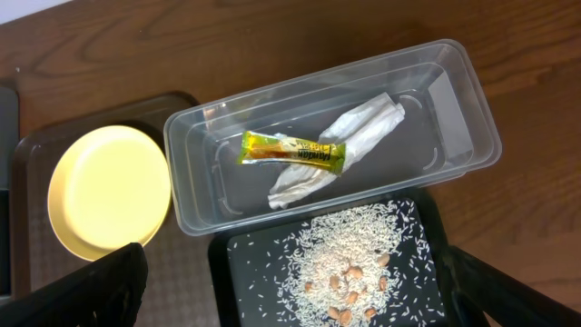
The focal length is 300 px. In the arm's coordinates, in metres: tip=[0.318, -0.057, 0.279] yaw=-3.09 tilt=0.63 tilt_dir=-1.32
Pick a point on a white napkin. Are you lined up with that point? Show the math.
White napkin: at (364, 125)
Where the gripper would land if lowered straight down: (320, 232)
Gap right in the picture ≈ 0.057 m
Gap up in the picture ≈ 0.130 m
Picture right, in the arm's axes = (cos(yaw), sin(yaw)) = (cos(-3.09), sin(-3.09)) = (-0.999, -0.052)
Picture up, in the arm's axes = (-sin(yaw), cos(yaw)) = (0.052, -0.999)
Move = gap right * picture right + gap up * picture up = 0.057 * (-0.999, -0.052) + 0.130 * (0.052, -0.999) = (-0.050, -0.133) m
Goal = tip + move = (0.318, -0.057) + (-0.050, -0.133) = (0.268, -0.190) m
Length of the move = sqrt((-0.050)^2 + (-0.133)^2) = 0.142 m
Lined up (within 0.02 m)? 0.142 >= 0.02, so no
